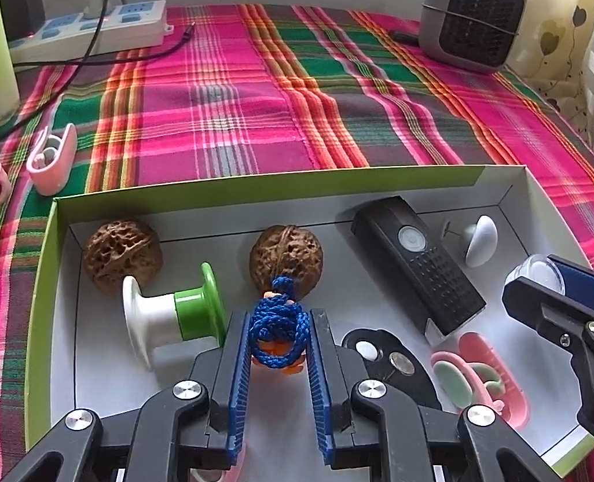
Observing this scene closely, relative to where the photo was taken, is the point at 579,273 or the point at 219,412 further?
the point at 579,273

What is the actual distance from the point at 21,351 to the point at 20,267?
42 mm

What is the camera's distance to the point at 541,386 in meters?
0.13

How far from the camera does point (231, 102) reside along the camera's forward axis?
21.7cm

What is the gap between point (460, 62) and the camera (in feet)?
1.07

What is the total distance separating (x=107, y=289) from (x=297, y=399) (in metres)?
0.08

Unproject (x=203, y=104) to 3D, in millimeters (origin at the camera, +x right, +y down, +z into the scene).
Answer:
(-60, -89, 214)

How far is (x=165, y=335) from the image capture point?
10.5 centimetres

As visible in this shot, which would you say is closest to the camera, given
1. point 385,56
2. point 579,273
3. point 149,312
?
point 149,312

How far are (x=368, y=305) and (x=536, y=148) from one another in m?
0.25

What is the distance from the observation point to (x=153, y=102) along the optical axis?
0.21m

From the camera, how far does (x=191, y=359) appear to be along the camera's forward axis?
0.405ft

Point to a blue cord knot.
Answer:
(278, 329)

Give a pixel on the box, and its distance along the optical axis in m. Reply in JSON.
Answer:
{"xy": [278, 179], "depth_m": 0.139}

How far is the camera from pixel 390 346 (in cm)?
12.3

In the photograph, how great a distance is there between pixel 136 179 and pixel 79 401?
11.4cm

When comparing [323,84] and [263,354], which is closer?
[263,354]

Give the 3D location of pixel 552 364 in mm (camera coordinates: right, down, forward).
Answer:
(132, 64, 141)

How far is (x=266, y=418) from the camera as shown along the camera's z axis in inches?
4.54
